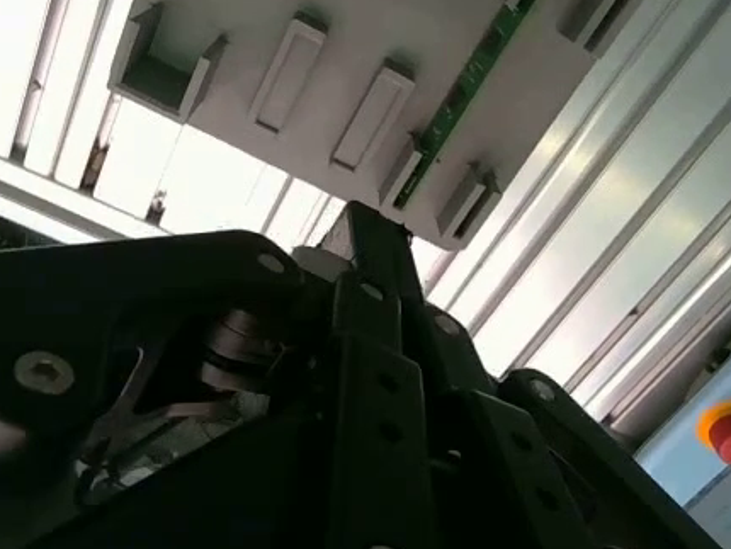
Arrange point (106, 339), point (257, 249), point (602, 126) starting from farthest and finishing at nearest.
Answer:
point (602, 126), point (257, 249), point (106, 339)

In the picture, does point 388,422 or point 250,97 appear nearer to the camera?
point 388,422

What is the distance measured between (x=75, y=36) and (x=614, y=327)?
341mm

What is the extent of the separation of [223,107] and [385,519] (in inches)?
11.57

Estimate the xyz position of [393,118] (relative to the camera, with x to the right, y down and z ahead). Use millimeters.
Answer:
(13, -76, 329)

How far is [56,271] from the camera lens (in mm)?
91

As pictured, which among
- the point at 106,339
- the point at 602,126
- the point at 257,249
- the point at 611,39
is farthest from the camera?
the point at 602,126

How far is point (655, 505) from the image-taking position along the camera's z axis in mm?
106

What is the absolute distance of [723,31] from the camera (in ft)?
1.07

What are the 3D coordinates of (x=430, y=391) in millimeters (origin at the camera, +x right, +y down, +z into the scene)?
(11, 20, 115)

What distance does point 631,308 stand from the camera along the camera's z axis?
40.8cm

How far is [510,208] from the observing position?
1.228ft

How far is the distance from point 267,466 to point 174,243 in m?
0.04

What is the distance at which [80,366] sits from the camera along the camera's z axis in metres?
0.08

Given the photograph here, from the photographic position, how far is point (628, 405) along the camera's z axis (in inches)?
17.71

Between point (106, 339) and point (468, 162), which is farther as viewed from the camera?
point (468, 162)

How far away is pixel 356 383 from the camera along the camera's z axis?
0.303 ft

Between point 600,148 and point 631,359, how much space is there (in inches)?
5.65

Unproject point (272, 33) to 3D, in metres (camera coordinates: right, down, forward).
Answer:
(-0.044, -0.114, 0.317)

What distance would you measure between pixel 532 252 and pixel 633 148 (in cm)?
7.6

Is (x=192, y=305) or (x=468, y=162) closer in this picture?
(x=192, y=305)

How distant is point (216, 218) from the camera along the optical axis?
376mm

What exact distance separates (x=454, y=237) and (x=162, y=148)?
16.1 centimetres
